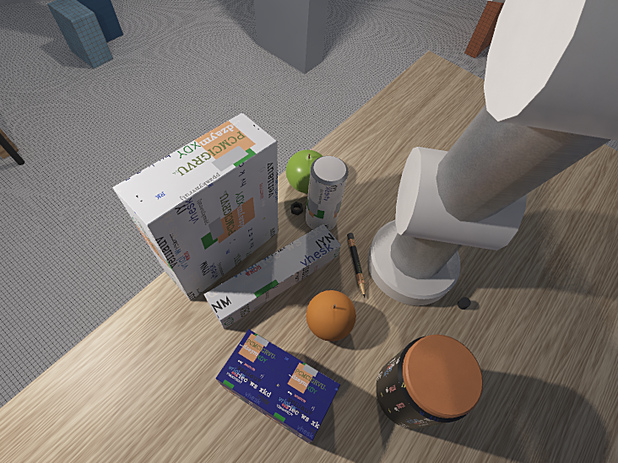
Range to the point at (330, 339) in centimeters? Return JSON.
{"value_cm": 50}
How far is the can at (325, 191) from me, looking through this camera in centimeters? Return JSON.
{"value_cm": 52}
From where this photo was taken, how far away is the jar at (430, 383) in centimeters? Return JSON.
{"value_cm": 38}
